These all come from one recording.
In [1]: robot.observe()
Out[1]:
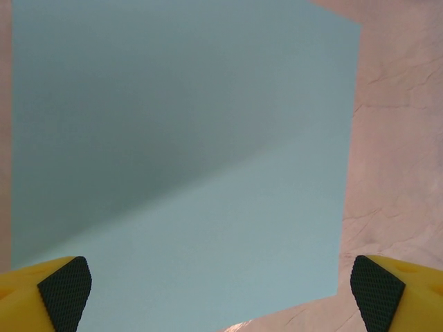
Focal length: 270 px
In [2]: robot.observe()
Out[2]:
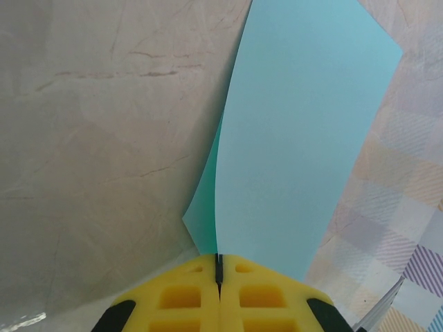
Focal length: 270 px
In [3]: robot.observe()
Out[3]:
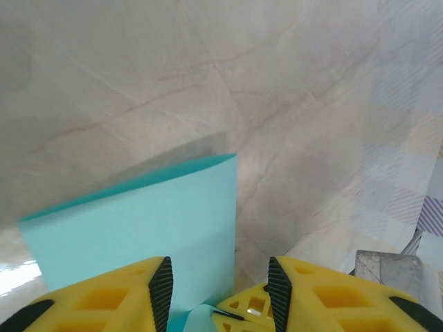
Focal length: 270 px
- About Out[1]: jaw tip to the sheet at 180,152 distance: 2.3 inches
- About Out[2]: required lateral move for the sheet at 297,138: right
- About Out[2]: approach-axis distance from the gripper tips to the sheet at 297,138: 1.7 inches
